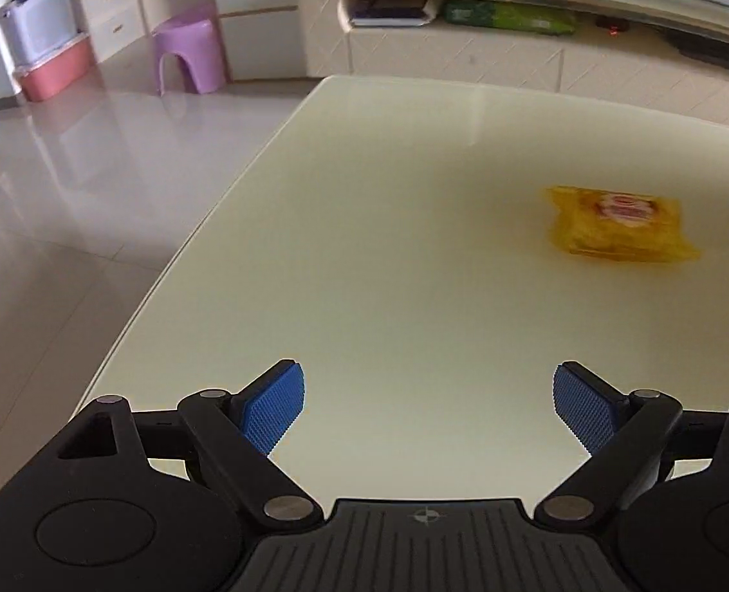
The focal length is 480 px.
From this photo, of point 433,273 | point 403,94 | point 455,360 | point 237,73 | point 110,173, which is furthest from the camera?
point 237,73

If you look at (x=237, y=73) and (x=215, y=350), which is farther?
(x=237, y=73)

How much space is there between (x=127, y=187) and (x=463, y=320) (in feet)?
3.912

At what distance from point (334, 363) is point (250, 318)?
0.226ft

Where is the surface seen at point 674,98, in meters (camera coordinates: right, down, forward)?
(0.742, -0.473, 0.908)

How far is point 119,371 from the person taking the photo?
0.945 ft

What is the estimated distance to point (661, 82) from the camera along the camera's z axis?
35.34 inches

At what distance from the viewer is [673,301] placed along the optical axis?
27.1cm

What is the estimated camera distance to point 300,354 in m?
0.285

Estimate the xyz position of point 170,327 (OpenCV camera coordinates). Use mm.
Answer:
(-133, 23, 308)

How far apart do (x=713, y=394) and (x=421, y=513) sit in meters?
0.255

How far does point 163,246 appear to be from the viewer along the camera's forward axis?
3.299 feet

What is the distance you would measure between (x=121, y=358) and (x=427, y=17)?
1.088 meters

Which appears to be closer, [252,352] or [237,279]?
[252,352]

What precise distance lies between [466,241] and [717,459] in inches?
10.90

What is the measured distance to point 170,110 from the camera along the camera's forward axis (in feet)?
4.773

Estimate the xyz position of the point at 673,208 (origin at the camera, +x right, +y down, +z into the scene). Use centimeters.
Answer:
(22.3, -6.1, 29.2)

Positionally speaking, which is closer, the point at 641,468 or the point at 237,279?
the point at 641,468

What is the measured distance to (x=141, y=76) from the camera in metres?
1.740

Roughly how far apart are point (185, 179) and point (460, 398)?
111.6cm

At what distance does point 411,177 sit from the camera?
1.265ft

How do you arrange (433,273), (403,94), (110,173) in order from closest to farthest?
(433,273)
(403,94)
(110,173)

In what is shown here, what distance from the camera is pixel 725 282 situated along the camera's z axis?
272 mm
